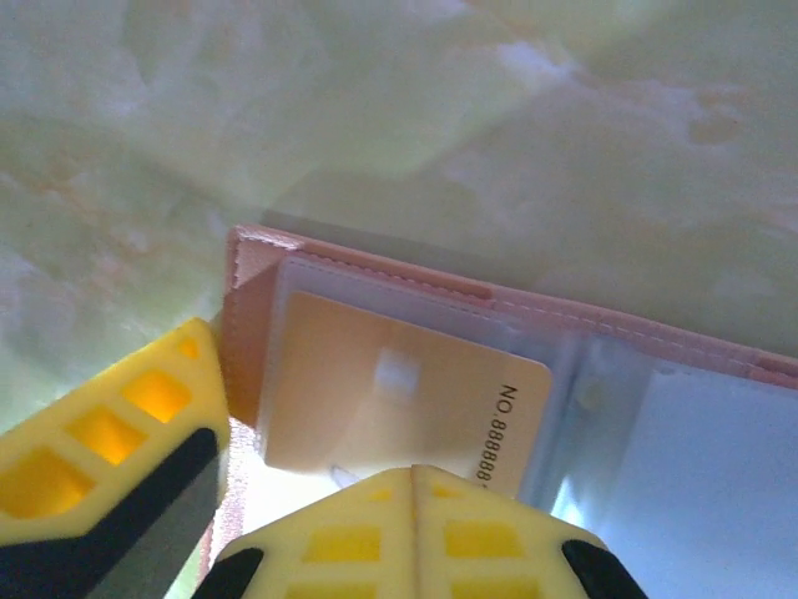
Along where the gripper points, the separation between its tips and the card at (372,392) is 1.9 cm.
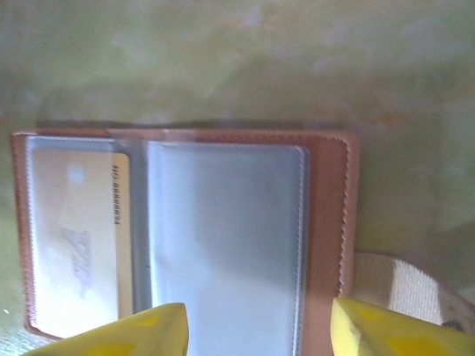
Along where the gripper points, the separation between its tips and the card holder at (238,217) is 4.3 cm.
